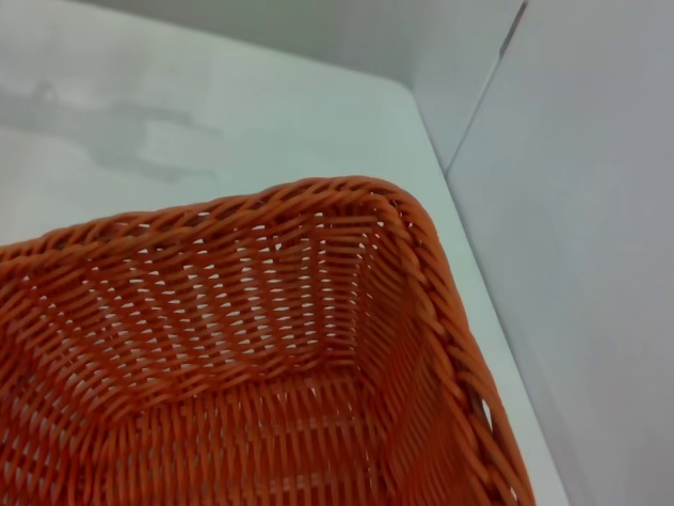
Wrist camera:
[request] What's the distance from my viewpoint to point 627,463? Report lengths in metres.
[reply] About 0.327 metres from the camera.
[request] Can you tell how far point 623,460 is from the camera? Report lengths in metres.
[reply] Depth: 0.331 metres.
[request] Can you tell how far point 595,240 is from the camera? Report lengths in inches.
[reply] The depth is 14.8 inches.
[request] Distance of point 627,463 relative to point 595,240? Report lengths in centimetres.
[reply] Roughly 12.4 centimetres.
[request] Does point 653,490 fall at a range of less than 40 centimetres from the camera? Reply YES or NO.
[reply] YES.
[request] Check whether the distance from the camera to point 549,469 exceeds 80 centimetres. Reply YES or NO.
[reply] NO.
